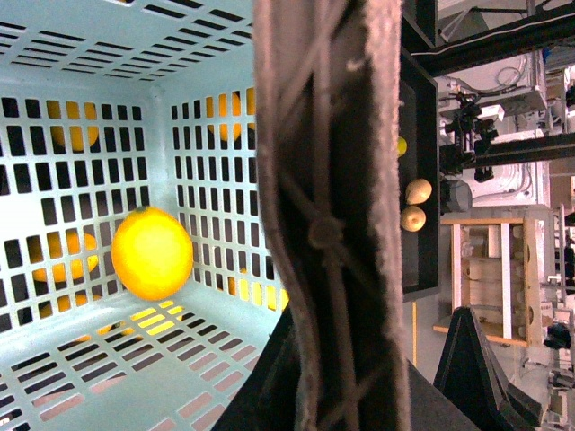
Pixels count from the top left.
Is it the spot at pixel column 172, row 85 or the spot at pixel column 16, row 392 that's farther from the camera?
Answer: The spot at pixel column 172, row 85
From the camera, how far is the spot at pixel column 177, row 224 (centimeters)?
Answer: 33.2 centimeters
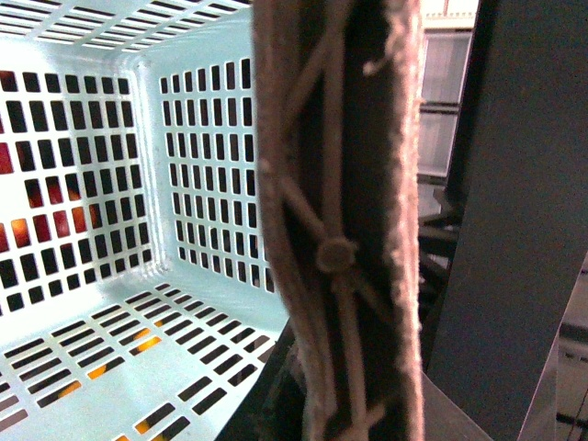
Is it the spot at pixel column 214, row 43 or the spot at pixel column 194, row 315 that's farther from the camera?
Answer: The spot at pixel column 194, row 315
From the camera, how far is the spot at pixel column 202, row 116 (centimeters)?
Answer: 30.1 centimeters
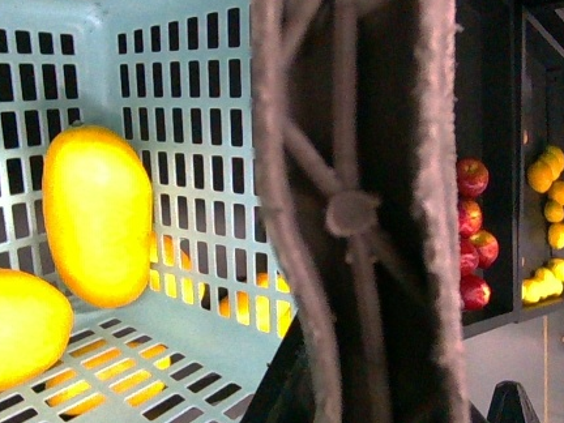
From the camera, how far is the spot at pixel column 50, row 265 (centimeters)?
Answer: 32.3 centimeters
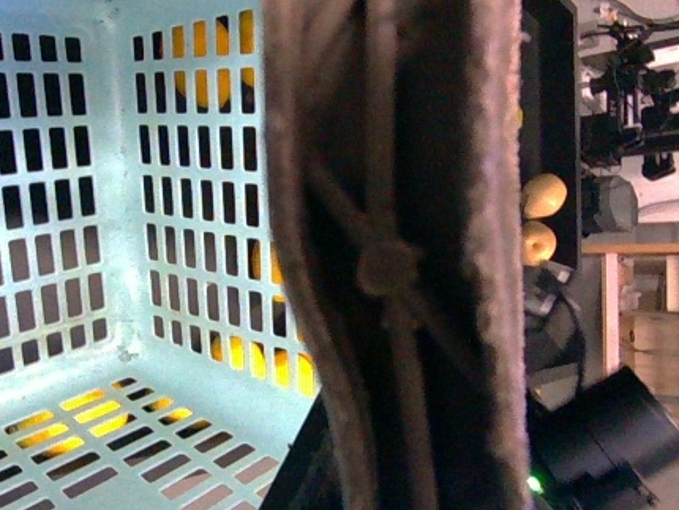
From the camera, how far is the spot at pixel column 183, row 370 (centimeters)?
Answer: 35.6 centimeters
